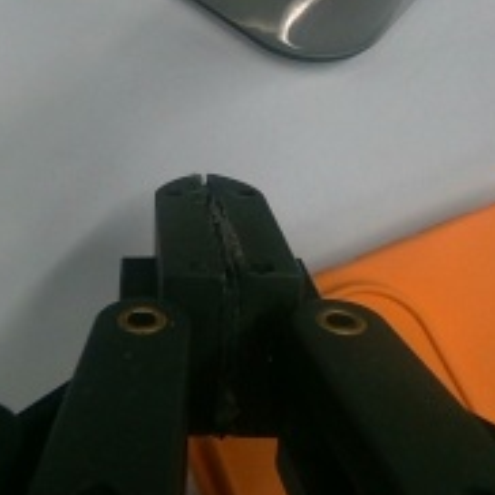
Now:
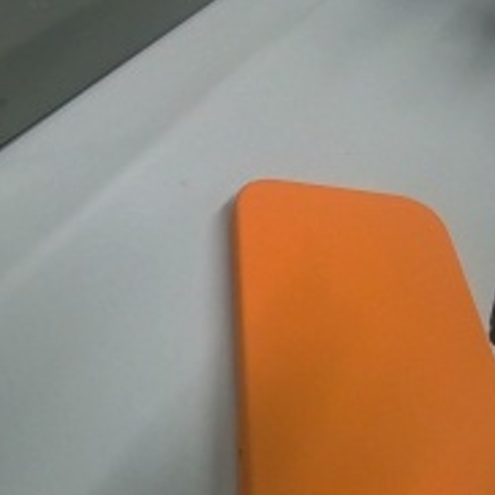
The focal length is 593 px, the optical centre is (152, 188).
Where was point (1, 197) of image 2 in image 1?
[393, 119]
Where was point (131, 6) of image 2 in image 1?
out of view
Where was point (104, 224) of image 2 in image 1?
out of view
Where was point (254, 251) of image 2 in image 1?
out of view
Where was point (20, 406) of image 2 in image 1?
out of view
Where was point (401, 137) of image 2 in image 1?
out of view
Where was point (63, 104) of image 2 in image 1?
out of view
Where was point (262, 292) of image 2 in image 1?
out of view
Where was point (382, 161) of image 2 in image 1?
out of view
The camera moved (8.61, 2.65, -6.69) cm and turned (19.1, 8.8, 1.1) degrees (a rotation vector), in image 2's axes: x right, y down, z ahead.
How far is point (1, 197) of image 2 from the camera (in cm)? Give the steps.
Match in image 1: (393, 119)
Lens distortion: small
With the camera's turn undone = (393, 119) rotated by (-19.1, -8.8, -1.1) degrees = (295, 314)
Shift in x = 295 - 1 = 294 px
Pixels from centre = 295 - 152 = 143 px
Depth = (focal length * move right - pixels from centre * move ahead) / shift = (593 * 8.61 - 143 * (-6.69)) / 294 = (5105.73 - (-956.67)) / 294 = 6062.4 / 294 = 20.6 cm
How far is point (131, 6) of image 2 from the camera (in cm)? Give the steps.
Match in image 1: out of view, so can't triangulate
Depth ~ 24.4 cm
